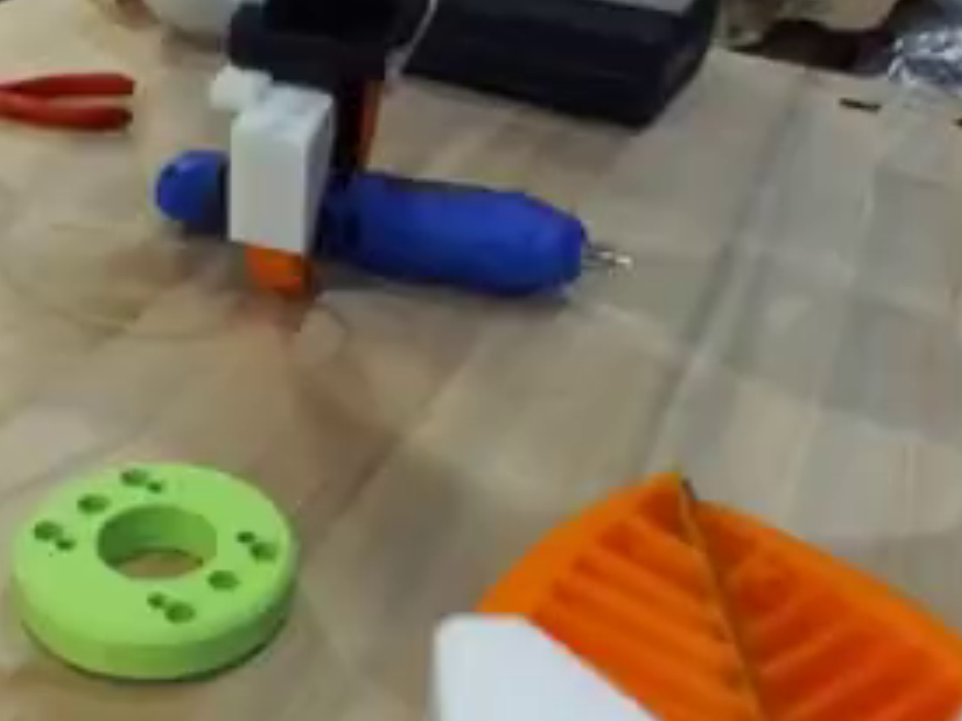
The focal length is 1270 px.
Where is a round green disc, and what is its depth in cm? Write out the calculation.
Position in the image: (148, 523)
Edges: (12, 574), (292, 574)
Apparent size = 292 − 12 = 280 px
Real size ≈ 8.4 cm
Depth = focal length × real size ÷ apparent size = 1270 × 8.4 ÷ 280 = 38.1 cm
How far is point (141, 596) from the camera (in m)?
0.379
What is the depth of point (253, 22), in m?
0.522
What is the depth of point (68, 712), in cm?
36.8
